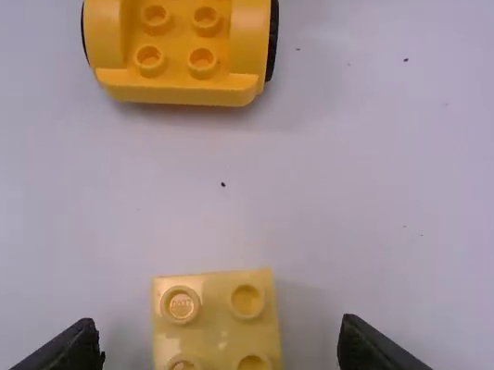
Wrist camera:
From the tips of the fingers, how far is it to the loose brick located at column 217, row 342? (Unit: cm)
0.7
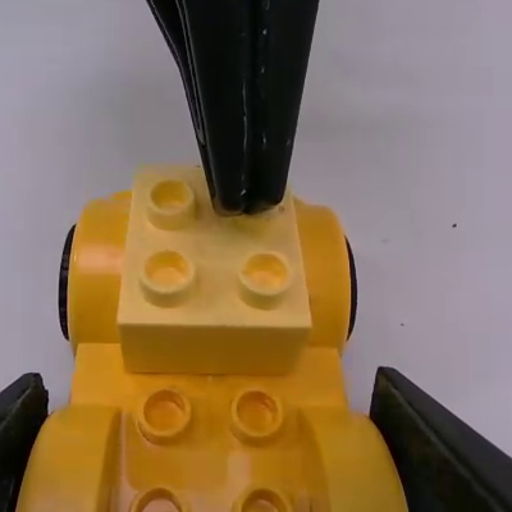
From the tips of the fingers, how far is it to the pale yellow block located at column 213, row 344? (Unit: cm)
1.4
